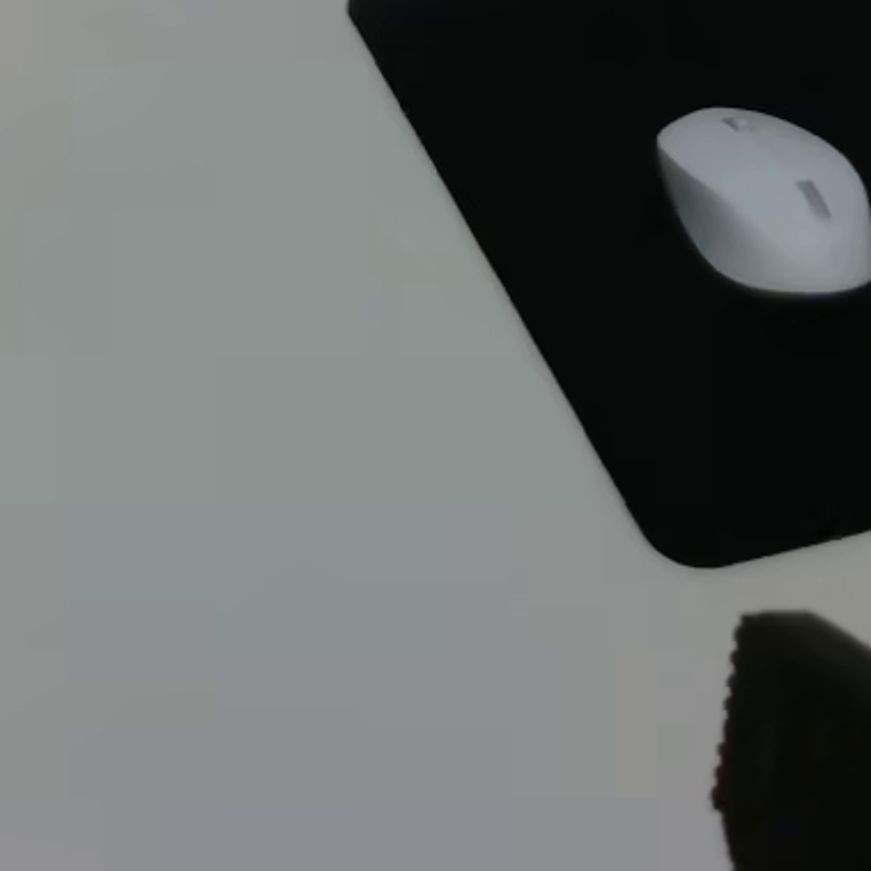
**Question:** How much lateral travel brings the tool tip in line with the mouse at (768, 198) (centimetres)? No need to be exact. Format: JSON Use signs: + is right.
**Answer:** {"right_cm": 19}

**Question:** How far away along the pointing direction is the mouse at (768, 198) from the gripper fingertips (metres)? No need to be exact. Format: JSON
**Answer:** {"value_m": 0.37}

